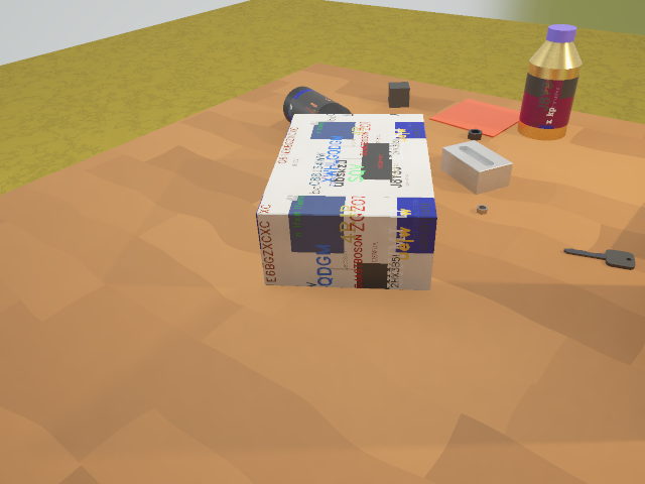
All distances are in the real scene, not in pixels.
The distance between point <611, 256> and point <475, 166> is 156 mm.
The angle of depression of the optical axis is 35 degrees.
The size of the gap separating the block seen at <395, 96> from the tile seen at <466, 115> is 48 mm.
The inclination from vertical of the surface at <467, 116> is 90 degrees.
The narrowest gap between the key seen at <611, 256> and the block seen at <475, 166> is 114 mm.
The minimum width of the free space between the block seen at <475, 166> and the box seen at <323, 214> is 28 mm.
